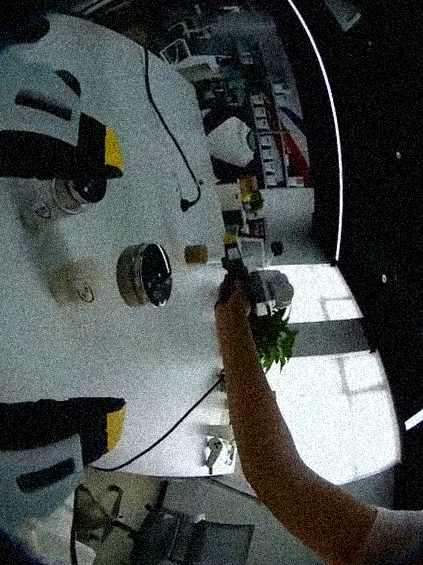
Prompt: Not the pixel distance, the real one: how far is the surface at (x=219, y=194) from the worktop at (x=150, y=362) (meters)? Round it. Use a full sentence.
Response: The real-world distance between the surface at (x=219, y=194) and the worktop at (x=150, y=362) is approximately 2.7 metres.

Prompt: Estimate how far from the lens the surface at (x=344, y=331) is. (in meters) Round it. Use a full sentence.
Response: The camera sees the surface at (x=344, y=331) at a depth of 2.5 metres.

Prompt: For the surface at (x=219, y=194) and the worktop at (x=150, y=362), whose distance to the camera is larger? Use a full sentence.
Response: Of the surface at (x=219, y=194) and the worktop at (x=150, y=362), the camera is farther from the surface at (x=219, y=194).

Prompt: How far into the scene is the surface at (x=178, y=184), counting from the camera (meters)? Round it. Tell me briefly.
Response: The surface at (x=178, y=184) is at a depth of 0.5 metres.

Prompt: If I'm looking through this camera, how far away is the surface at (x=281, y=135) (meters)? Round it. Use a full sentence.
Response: From the look of it, the surface at (x=281, y=135) is 3.7 metres from the camera.

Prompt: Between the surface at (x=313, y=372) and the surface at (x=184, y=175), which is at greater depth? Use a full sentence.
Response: Checking the surface at (x=313, y=372) against the surface at (x=184, y=175), the farther from the camera turns out to be the surface at (x=313, y=372).

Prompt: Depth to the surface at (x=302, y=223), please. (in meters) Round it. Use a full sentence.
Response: Relative to the camera, the surface at (x=302, y=223) sits at a depth of 4.9 metres.

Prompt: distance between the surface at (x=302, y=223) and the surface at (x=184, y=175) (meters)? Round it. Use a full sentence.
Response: The segment joining the surface at (x=302, y=223) and the surface at (x=184, y=175) has a length of 5.2 metres.

